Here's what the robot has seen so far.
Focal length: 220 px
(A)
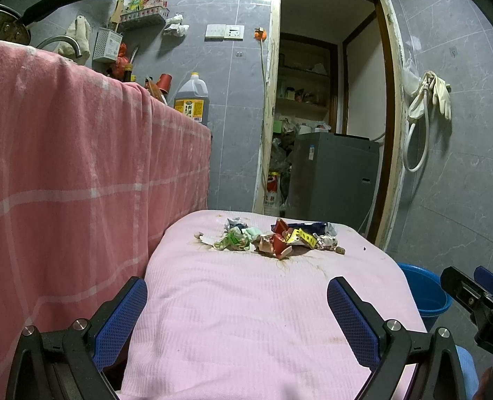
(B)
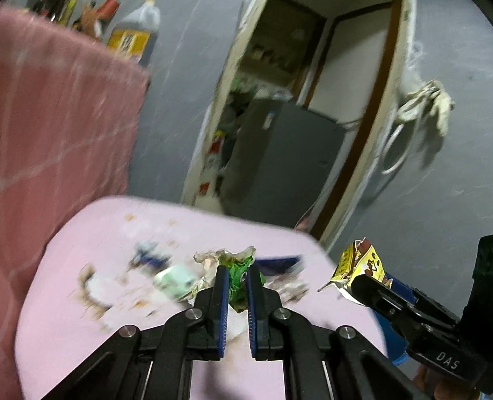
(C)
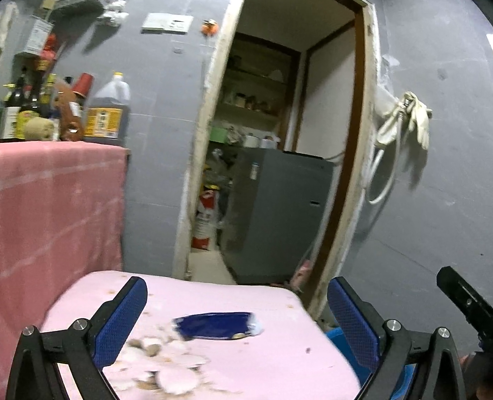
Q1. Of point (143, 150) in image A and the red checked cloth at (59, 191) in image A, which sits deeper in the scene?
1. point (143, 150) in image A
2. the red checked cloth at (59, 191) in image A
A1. 1

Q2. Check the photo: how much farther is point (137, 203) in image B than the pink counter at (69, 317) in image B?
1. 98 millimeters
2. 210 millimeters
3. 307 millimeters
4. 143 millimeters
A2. 2

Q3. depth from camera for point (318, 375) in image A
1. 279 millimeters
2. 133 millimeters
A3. 2

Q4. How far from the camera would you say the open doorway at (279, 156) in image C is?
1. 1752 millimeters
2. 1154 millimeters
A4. 2

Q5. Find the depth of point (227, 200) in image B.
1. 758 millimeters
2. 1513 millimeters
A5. 2

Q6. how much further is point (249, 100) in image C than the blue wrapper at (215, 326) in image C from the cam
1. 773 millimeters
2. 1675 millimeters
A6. 2

